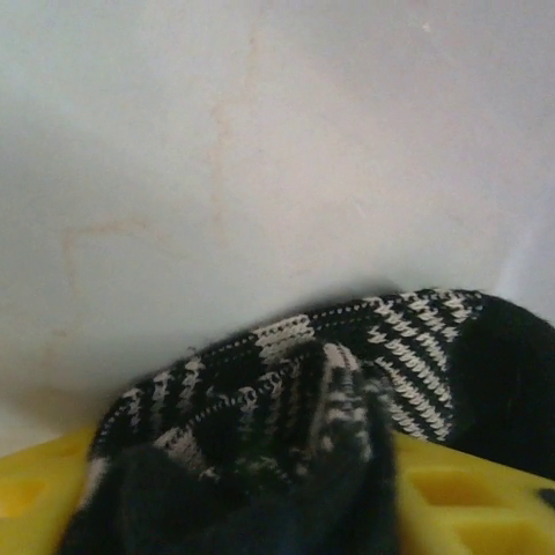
The fabric seen at 252,448, left or right of the fingertips, and how much?
0.4 centimeters right or so.

